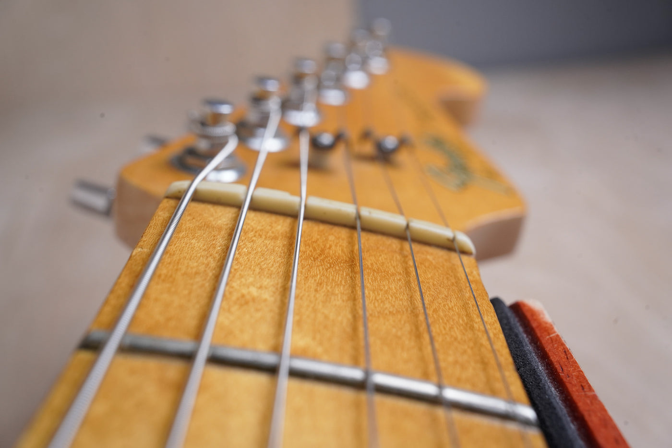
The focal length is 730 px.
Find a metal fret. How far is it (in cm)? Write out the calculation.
Pixel: (325, 374)
Endpoints: (90, 333), (534, 411)
Size in pixels = sqrt((534 - 90)**2 + (411 - 333)**2) = 451 px
True size ~ 4.1 cm
Distance from the camera = focal length * true size / size in pixels = 730 * 4.1 / 451 = 6.6 cm
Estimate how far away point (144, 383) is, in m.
0.06
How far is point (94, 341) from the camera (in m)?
0.06
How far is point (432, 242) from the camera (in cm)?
9.7
